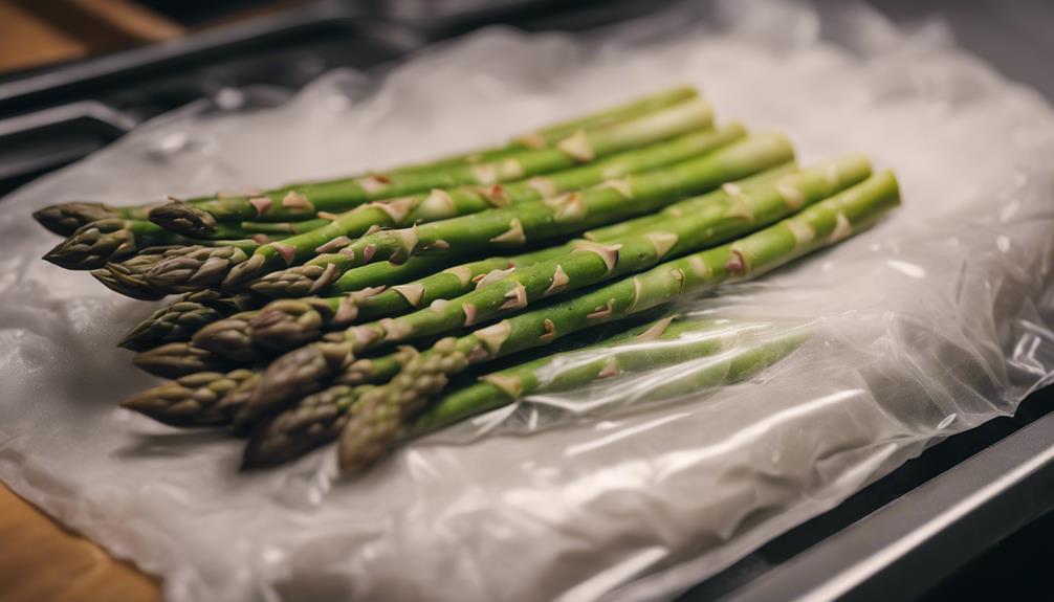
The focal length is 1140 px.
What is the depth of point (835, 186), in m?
0.317
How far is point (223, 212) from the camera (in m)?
0.274
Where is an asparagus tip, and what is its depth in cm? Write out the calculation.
Location: (70, 216)
Endpoints: (33, 218), (113, 210)
Apparent span = √((113 − 33)² + (218 − 210)²) = 80 px
Actual span ≈ 1.9 cm
Distance = focal length × actual span / apparent span = 1140 × 1.9 / 80 = 27.1 cm
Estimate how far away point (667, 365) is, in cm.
26.9
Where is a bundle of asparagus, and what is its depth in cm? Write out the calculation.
Location: (465, 276)
Endpoints: (124, 340), (895, 201)
Apparent span = √((895 − 124)² + (340 − 201)²) = 783 px
Actual span ≈ 18.5 cm
Distance = focal length × actual span / apparent span = 1140 × 18.5 / 783 = 26.9 cm
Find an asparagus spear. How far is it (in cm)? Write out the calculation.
Location: (539, 139)
Endpoints: (43, 223), (692, 96)
Apparent span = √((692 − 43)² + (223 − 96)²) = 661 px
Actual span ≈ 18.6 cm
Distance = focal length × actual span / apparent span = 1140 × 18.6 / 661 = 32.1 cm
